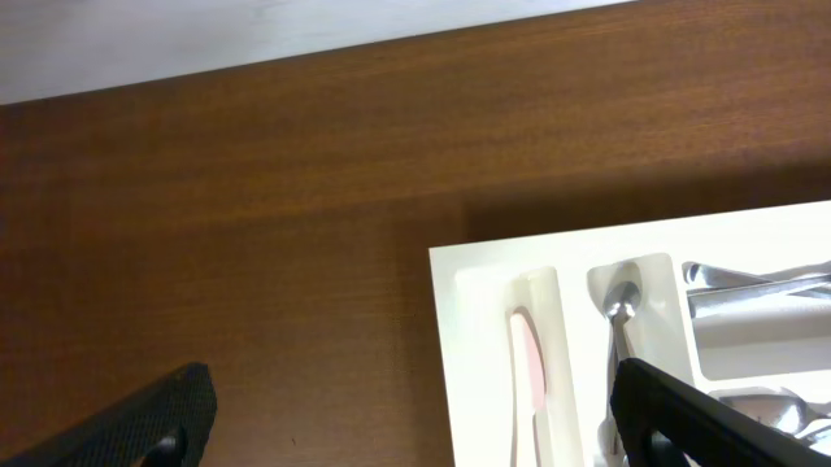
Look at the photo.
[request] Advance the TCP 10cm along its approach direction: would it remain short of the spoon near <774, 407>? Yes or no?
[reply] Yes
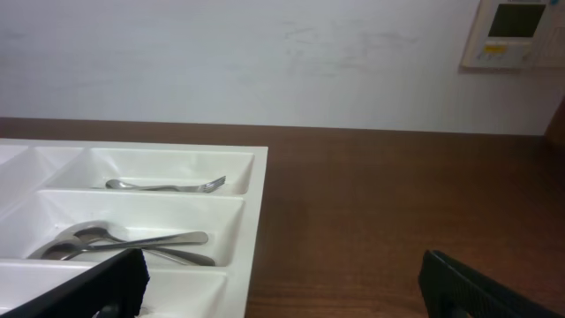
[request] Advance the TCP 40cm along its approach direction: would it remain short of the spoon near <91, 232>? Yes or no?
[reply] No
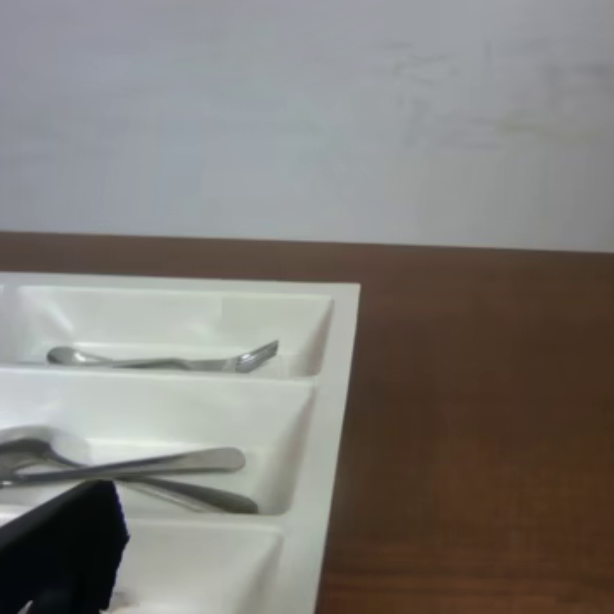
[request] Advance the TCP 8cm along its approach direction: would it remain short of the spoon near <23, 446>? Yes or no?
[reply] Yes
